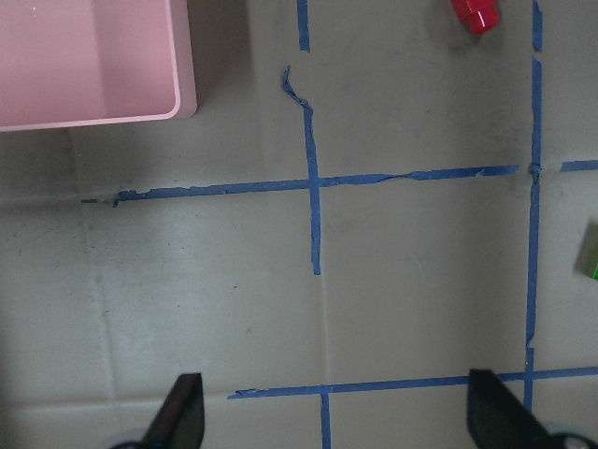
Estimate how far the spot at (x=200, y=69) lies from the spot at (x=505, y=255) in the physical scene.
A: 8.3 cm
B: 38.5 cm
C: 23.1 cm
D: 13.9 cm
B
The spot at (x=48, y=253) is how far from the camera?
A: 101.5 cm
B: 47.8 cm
B
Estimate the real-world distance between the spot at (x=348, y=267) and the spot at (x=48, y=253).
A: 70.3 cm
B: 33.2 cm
B
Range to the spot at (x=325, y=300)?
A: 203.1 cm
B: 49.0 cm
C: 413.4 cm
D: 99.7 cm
B
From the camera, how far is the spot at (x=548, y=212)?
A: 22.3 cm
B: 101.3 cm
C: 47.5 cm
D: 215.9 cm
C
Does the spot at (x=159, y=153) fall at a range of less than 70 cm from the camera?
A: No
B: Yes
B
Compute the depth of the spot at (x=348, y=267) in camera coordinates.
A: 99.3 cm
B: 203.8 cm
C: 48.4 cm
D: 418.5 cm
C
